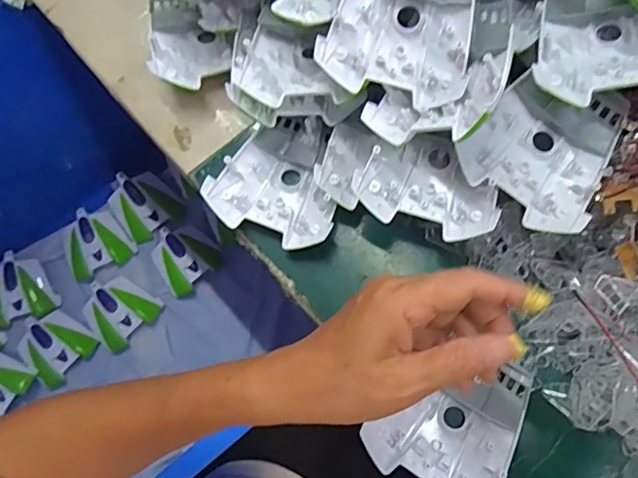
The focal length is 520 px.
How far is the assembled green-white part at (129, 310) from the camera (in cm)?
76.0
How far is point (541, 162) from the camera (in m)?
0.346
